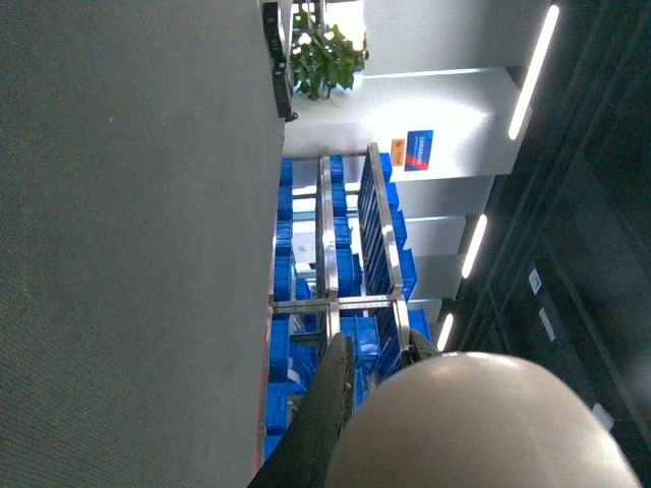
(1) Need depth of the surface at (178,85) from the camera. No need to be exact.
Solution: 0.48 m
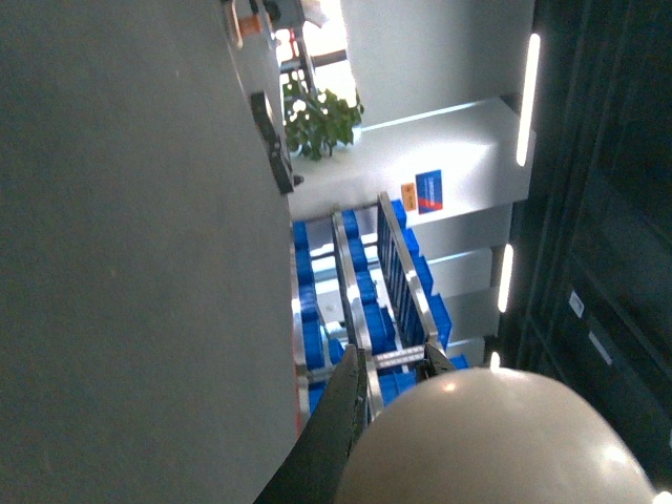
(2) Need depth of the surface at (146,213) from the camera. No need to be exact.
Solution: 0.44 m
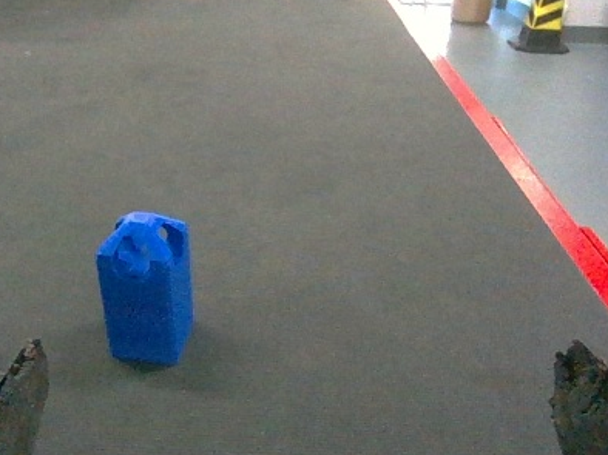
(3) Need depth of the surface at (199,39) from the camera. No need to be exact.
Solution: 1.07 m
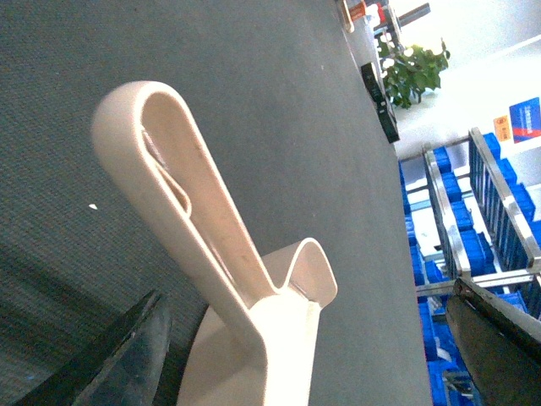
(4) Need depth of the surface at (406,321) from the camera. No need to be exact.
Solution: 0.74 m
